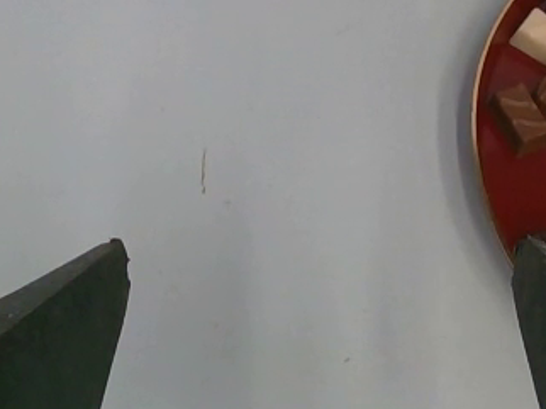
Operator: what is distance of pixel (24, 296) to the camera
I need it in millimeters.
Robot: 115
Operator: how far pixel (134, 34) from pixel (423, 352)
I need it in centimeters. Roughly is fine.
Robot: 24
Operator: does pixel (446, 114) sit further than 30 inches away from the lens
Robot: no
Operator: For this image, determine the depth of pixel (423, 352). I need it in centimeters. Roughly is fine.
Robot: 32
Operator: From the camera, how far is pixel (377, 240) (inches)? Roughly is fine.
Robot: 13
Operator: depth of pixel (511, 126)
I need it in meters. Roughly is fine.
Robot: 0.34
